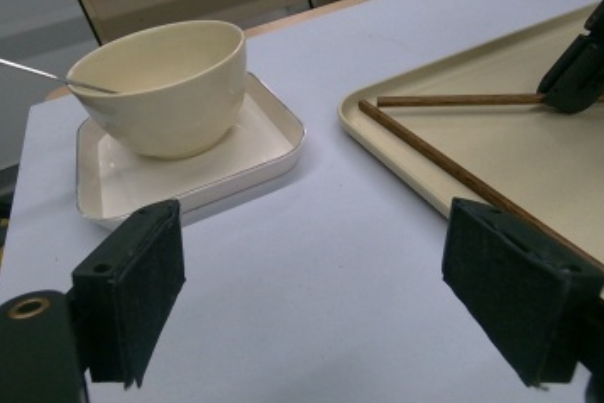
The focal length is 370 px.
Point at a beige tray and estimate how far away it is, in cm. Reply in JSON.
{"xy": [549, 156], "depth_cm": 21.0}
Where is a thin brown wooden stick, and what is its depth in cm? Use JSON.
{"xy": [374, 112], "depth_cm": 25.9}
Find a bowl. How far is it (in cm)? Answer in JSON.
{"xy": [173, 68], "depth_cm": 29.7}
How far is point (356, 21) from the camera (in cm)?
42.2
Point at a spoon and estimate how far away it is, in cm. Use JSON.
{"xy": [71, 82], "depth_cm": 22.8}
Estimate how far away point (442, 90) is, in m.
0.279
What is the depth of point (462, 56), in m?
0.297
